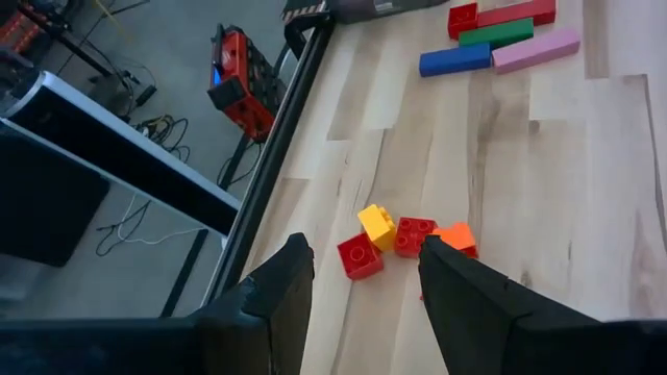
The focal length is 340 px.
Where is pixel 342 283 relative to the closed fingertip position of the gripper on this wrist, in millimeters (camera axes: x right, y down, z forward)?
(-5, 69, 211)

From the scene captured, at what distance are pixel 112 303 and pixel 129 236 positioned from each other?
0.371 m

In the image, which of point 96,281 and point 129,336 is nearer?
point 129,336

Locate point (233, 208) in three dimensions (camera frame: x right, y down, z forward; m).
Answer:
(-0.420, 0.074, 1.385)

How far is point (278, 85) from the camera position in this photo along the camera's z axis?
185.7 centimetres

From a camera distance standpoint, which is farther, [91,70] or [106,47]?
[106,47]

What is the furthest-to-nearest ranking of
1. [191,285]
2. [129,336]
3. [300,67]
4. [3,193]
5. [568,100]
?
[3,193] → [191,285] → [300,67] → [568,100] → [129,336]

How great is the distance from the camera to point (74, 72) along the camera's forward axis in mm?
3250

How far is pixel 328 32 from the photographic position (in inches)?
20.15

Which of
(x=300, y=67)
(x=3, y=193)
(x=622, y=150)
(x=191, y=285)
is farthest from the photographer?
(x=3, y=193)

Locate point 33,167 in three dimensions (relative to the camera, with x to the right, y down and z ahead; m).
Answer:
(-1.721, -0.134, 1.899)

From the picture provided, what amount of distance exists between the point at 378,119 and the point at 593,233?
23.5 centimetres

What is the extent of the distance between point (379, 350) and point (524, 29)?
349mm

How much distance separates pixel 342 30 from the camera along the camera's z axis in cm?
51.0

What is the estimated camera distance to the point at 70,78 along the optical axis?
323.2 cm

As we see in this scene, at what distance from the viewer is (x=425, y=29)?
43.3 centimetres

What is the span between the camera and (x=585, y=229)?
10.07 inches

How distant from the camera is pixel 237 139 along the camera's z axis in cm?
189.7

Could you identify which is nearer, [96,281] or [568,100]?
[568,100]

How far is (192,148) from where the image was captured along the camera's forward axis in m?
2.052

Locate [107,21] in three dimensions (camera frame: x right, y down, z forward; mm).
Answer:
(-2652, -1966, 3873)

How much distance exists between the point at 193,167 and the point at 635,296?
2021mm

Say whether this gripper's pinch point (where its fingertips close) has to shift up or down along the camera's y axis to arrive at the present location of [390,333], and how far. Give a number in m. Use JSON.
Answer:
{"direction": "down", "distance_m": 0.101}

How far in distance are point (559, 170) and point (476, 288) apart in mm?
270

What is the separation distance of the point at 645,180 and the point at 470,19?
0.791ft

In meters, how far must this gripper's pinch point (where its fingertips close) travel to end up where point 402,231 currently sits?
0.195

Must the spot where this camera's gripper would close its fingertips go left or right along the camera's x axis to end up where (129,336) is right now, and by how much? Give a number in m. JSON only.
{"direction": "left", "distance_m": 0.032}
